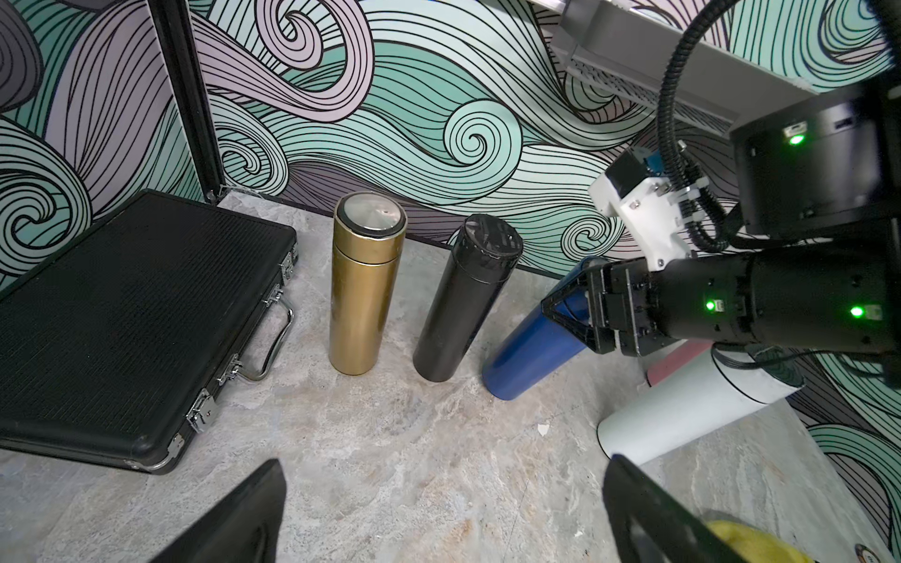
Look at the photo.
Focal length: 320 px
(1) Side of the black lid near (x=489, y=241) with respect to the end effector: left or right? Answer in a sentence.
Solution: Aligning the TCP with the black lid near (x=489, y=241) requires a shift to the right.
(2) how far forward must the claw go to be level with the black lid near (x=489, y=241)
[mm] Answer in a sentence.
Solution: Counting only the direction the gripper points, the black lid near (x=489, y=241) is ahead of the jaw tips by 215 mm.
